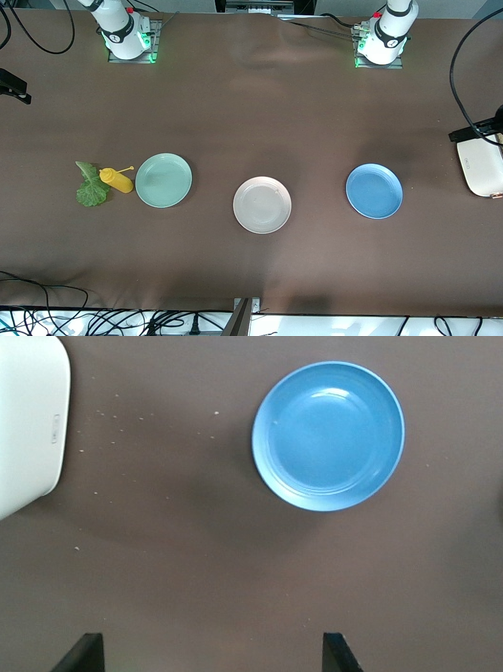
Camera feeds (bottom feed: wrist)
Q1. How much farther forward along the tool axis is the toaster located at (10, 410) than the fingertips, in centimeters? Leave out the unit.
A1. 21.6

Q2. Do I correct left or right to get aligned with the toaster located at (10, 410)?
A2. left

